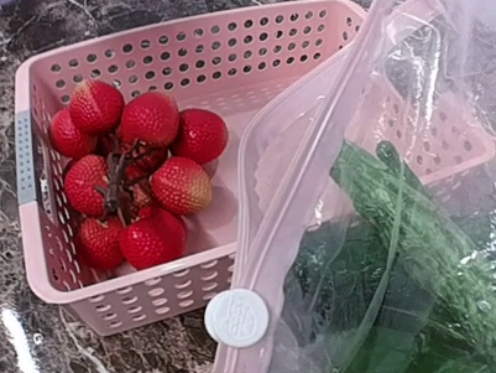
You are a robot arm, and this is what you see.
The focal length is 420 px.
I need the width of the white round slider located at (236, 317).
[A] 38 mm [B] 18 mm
[B] 18 mm
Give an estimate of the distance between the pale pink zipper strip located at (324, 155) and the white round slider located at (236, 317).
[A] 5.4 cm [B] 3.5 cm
[A] 5.4 cm
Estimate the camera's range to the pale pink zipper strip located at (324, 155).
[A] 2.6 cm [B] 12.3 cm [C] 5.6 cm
[B] 12.3 cm
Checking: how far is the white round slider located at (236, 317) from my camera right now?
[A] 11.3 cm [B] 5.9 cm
[A] 11.3 cm
